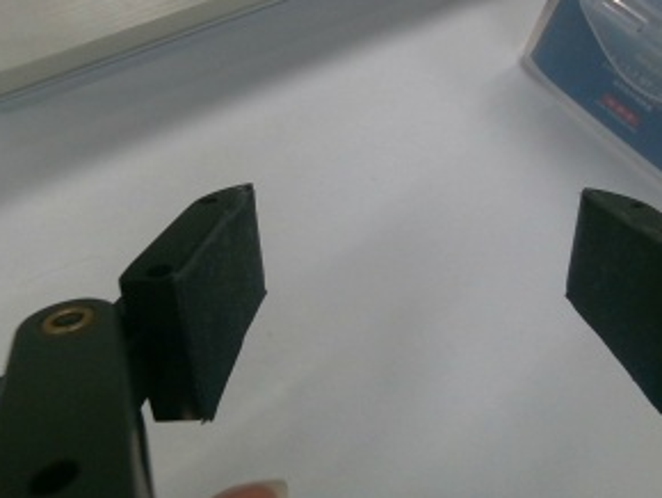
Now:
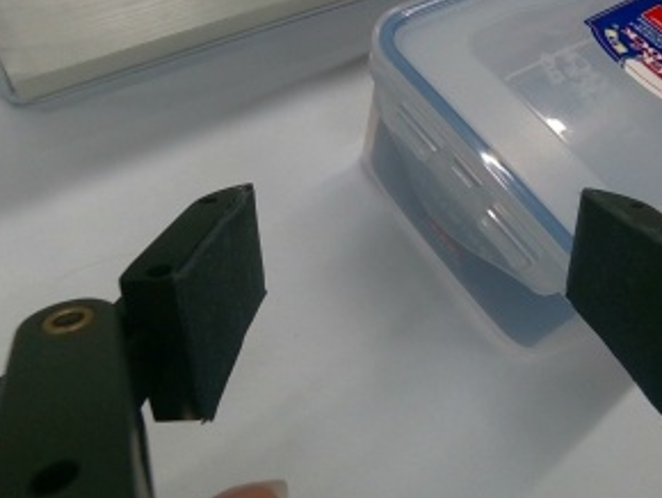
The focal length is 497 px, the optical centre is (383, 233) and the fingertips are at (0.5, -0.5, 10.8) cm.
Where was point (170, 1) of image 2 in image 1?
out of view
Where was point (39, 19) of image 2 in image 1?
out of view
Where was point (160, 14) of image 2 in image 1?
[122, 6]
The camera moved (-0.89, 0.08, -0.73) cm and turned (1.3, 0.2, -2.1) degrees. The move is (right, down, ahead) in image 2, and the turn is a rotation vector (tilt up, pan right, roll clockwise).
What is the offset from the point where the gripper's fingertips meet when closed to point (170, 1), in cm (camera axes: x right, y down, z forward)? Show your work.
In image 1: out of view, so can't triangulate
Depth by eye ≈ 22.4 cm
Right of the camera ≈ -9.7 cm
Down from the camera ≈ -10.6 cm
From the fingertips = (right, down, depth) − fingertips = (-9.7, -10.6, 22.4) − (0.5, -0.5, 10.8) = (-10.2, -10.1, 11.6) cm
If I closed now, would that point be between the fingertips? no
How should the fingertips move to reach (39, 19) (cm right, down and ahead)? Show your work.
In image 1: out of view, so can't triangulate
Depth by eye ≈ 20.5 cm
Right of the camera ≈ -14.4 cm
Down from the camera ≈ -8.9 cm
From the fingertips = (right, down, depth) − fingertips = (-14.4, -8.9, 20.5) − (0.5, -0.5, 10.8) = (-14.9, -8.4, 9.7) cm
If I closed now, would that point be between the fingertips? no
